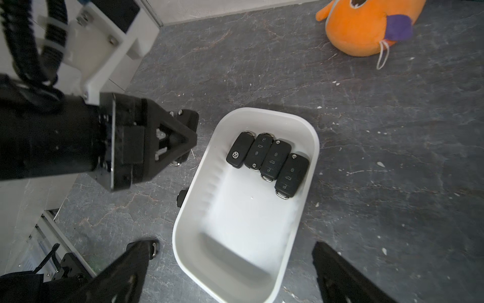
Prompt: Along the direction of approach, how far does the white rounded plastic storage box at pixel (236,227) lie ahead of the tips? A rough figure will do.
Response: 14 centimeters

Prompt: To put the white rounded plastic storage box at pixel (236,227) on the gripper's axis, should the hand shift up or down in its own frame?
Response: Down

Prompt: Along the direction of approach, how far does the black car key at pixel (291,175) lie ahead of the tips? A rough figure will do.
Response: 16 centimeters

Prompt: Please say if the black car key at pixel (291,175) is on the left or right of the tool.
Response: Right

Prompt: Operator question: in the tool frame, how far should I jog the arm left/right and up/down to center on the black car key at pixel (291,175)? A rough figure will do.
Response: 9 centimeters right / 6 centimeters down

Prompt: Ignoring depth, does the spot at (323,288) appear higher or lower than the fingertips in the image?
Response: Lower

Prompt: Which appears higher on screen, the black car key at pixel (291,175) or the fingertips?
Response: The black car key at pixel (291,175)

